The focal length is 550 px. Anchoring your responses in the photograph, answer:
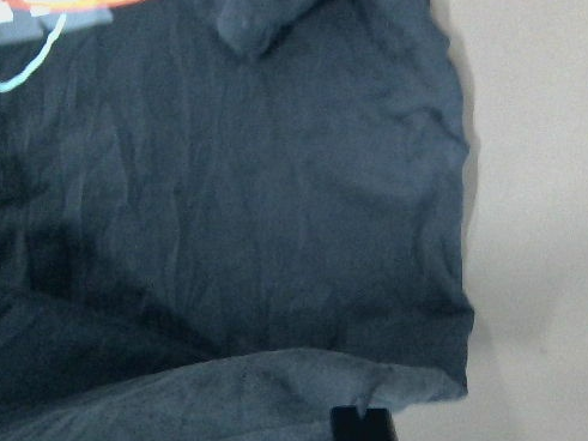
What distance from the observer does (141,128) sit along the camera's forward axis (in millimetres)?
354

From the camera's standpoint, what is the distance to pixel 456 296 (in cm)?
31.4

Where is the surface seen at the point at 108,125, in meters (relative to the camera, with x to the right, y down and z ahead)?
(-0.117, -0.060, 0.356)

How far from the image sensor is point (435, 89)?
31.1 cm

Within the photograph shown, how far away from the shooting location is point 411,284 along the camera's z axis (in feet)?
1.039

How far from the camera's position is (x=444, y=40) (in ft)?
1.016

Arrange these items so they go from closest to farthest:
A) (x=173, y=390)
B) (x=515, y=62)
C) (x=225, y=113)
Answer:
(x=173, y=390)
(x=515, y=62)
(x=225, y=113)

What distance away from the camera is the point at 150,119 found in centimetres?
35.3

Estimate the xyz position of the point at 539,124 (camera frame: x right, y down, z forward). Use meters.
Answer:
(0.138, -0.054, 0.306)

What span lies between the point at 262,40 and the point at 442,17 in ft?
0.340

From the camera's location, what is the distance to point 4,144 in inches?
14.43

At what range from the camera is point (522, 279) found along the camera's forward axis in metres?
0.317

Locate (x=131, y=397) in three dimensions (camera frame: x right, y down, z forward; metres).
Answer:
(-0.069, 0.075, 0.236)

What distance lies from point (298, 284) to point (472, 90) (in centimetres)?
15.1

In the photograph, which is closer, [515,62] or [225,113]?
[515,62]

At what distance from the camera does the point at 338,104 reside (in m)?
0.331

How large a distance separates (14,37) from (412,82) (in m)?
0.253

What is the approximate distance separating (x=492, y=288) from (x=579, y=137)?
97 mm

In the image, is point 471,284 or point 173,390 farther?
point 471,284

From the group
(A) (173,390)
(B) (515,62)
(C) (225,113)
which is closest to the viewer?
(A) (173,390)

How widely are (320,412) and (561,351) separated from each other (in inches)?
7.37

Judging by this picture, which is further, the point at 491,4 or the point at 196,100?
the point at 196,100

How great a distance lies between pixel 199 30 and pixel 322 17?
0.075m
